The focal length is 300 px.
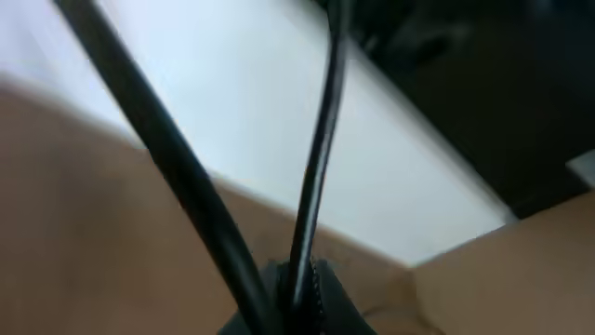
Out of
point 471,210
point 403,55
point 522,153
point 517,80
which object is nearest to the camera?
point 403,55

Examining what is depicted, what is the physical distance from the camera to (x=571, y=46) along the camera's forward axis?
56.8 cm

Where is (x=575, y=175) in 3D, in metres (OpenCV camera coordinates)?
(0.770, 0.023, 0.836)

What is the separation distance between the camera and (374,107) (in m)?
0.571

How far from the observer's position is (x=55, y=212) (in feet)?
1.362

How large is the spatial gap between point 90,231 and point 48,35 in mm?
285

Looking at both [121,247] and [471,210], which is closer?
[121,247]

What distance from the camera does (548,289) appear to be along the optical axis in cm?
79.2

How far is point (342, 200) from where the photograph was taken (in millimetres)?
776

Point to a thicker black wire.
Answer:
[168,159]

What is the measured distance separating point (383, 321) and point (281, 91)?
0.678 m

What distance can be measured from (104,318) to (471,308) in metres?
0.956

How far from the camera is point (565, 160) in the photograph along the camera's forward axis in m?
0.790

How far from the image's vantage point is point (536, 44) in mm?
560

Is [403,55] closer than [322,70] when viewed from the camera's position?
No

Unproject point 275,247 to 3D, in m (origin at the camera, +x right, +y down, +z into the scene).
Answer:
(-0.055, 0.182, 0.683)

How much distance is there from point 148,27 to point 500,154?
2.658 feet

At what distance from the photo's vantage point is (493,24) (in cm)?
53.0
